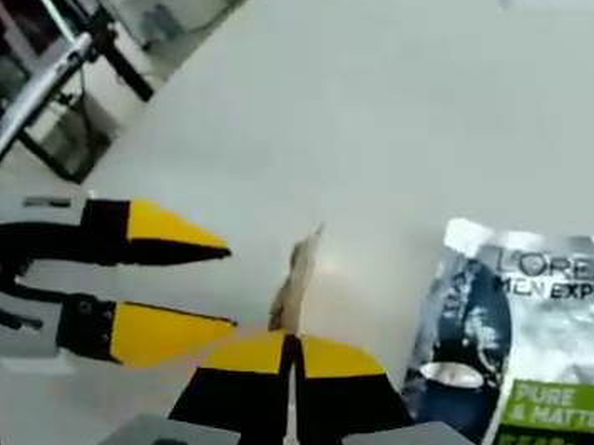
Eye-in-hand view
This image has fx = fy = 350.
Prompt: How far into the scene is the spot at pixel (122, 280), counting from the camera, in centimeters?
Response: 25.2

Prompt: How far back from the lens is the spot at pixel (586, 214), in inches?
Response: 4.8

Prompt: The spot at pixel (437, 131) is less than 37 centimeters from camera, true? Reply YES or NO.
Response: YES.

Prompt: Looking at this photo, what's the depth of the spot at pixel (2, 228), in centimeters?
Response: 11.9

